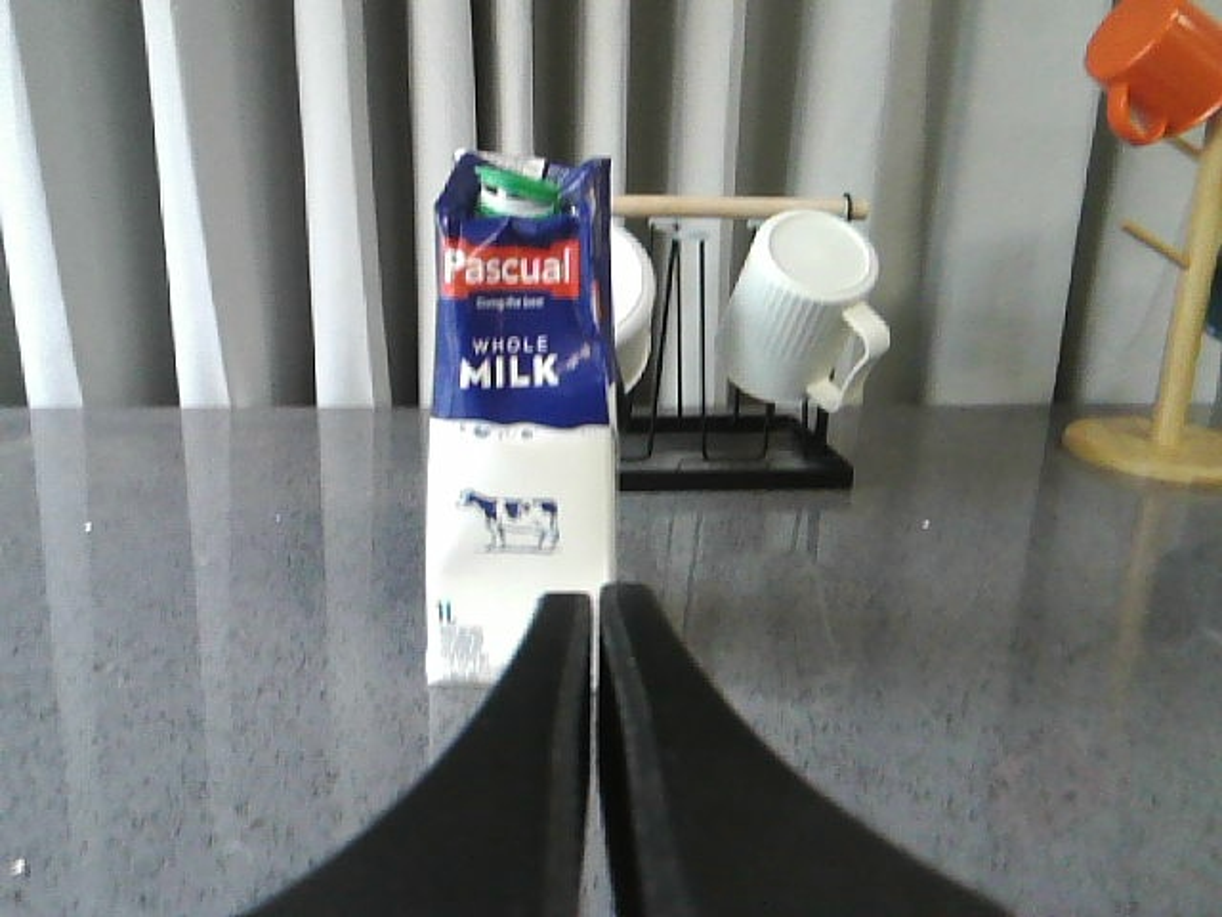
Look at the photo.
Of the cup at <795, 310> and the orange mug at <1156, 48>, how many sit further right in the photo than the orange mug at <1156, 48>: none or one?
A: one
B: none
B
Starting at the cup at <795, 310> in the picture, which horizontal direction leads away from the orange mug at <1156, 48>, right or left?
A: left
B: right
A
